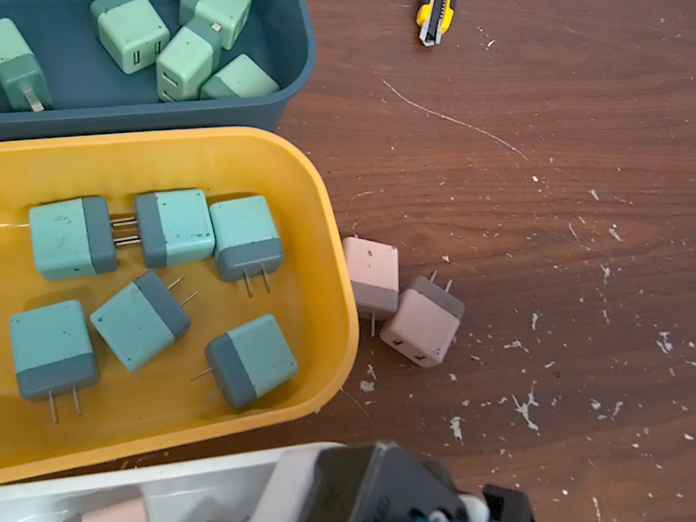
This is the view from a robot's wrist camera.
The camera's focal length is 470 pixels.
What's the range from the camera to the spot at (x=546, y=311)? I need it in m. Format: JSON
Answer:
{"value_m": 0.407}
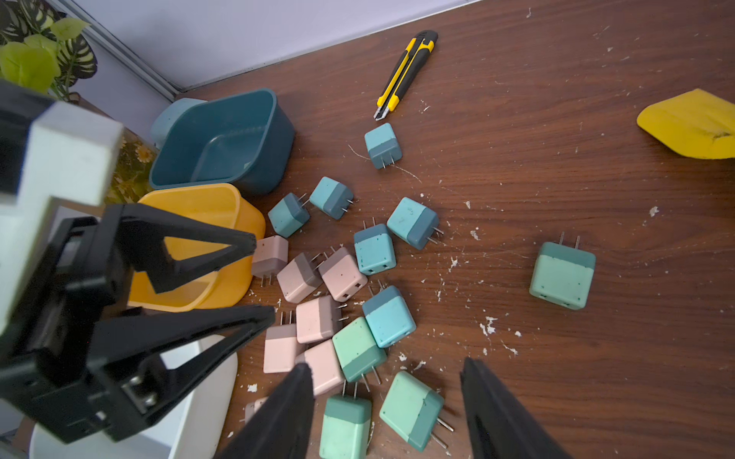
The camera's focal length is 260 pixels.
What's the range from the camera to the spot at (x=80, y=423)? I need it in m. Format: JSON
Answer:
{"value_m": 0.130}
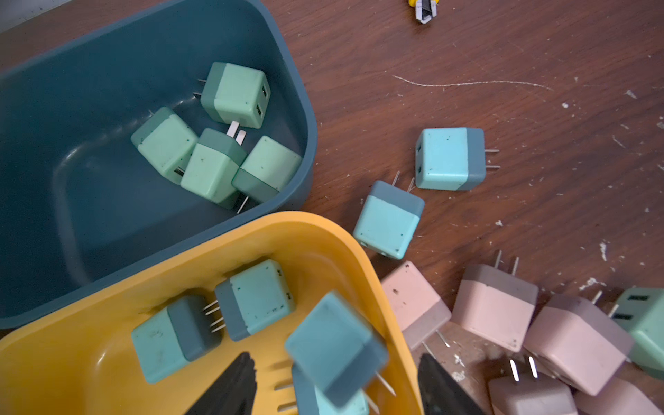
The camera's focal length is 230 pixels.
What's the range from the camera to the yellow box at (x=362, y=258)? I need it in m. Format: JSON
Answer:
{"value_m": 0.126}
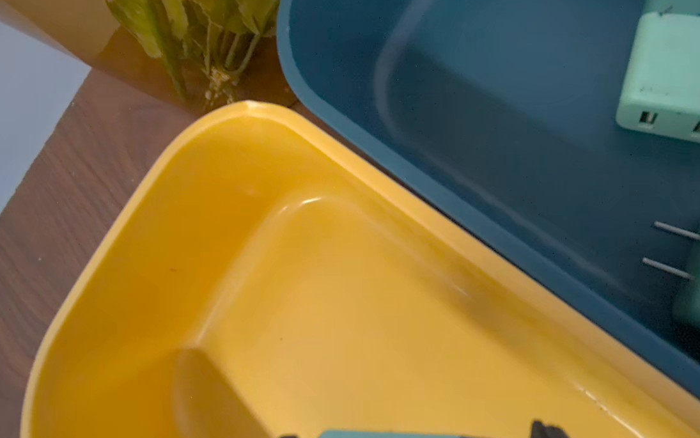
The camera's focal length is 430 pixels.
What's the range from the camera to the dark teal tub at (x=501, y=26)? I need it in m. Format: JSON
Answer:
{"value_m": 0.211}
